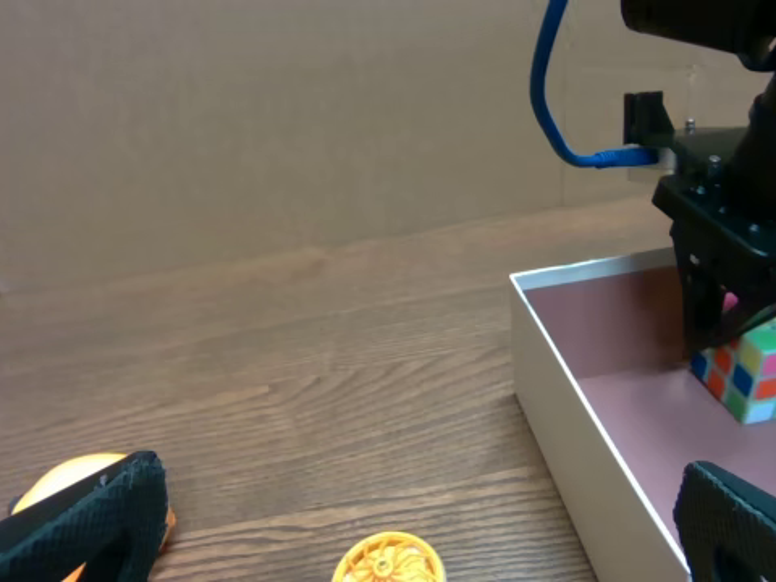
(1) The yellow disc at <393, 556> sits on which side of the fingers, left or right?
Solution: With the gripper as reference, the yellow disc at <393, 556> sits to the left.
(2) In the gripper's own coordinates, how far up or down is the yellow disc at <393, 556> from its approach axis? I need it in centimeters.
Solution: The up/down move of the end effector in its own frame that lines it up with the yellow disc at <393, 556> is 14.1 centimeters down.
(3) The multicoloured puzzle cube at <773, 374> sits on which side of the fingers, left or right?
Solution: With the gripper as reference, the multicoloured puzzle cube at <773, 374> sits to the right.
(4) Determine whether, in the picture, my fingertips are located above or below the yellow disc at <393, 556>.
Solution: The fingertips appear above the yellow disc at <393, 556> in the picture.
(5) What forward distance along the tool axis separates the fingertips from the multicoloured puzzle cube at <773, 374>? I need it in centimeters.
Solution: To be level with the multicoloured puzzle cube at <773, 374>, the gripper must still advance 16.9 centimeters.
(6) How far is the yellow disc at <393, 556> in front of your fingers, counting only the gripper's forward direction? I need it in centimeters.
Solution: The gripper's remaining advance to be level with the yellow disc at <393, 556> is 9.1 centimeters.
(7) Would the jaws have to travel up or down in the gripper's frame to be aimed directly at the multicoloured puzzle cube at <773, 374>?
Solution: To aim directly at the multicoloured puzzle cube at <773, 374>, the end effector must shift, in its own frame, down.
